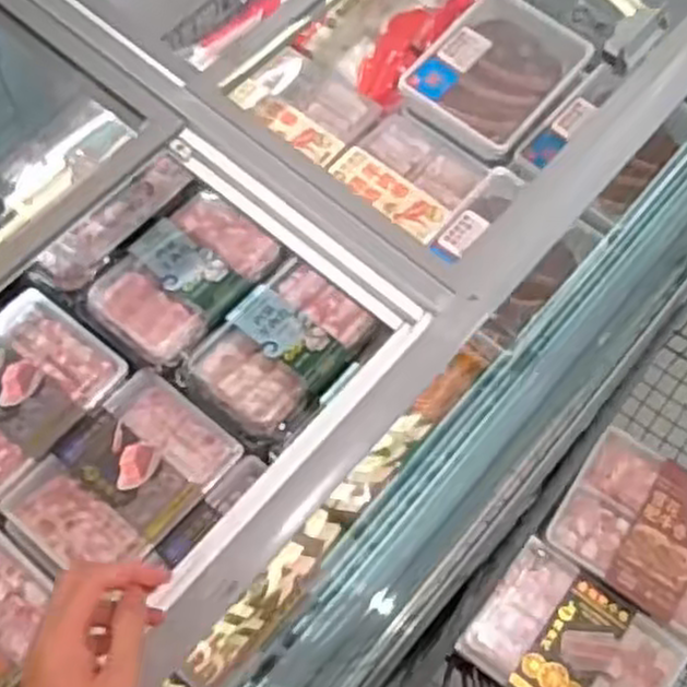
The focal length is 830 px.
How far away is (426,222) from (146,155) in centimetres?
42.3

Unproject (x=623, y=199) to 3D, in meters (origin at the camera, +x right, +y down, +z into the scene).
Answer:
(0.338, -0.171, 1.029)

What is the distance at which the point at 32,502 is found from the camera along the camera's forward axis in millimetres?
934

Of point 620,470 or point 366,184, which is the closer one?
point 620,470

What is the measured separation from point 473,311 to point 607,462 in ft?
1.31

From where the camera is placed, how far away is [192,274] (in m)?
1.04

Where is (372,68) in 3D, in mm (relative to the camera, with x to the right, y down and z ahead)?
(42, -392, 1240)

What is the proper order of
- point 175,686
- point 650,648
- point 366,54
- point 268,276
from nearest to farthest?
point 175,686 < point 650,648 < point 268,276 < point 366,54

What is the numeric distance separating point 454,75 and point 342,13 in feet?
0.67

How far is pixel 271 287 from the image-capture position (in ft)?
3.43

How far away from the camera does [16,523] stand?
0.92 meters

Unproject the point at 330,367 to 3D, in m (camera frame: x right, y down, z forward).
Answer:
(-0.015, 0.030, 0.990)

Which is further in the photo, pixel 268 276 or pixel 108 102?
pixel 268 276

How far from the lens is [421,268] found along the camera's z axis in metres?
0.75

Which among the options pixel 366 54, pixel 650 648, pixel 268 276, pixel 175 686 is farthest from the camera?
pixel 366 54

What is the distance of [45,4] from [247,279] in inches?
14.32

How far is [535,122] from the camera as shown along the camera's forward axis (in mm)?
1138

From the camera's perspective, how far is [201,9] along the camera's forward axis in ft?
4.01

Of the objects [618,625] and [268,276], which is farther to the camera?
[268,276]

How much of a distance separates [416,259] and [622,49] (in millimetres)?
309

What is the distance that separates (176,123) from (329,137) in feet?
1.27

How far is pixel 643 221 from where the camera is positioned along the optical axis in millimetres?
958

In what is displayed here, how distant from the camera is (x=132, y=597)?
48.7 centimetres
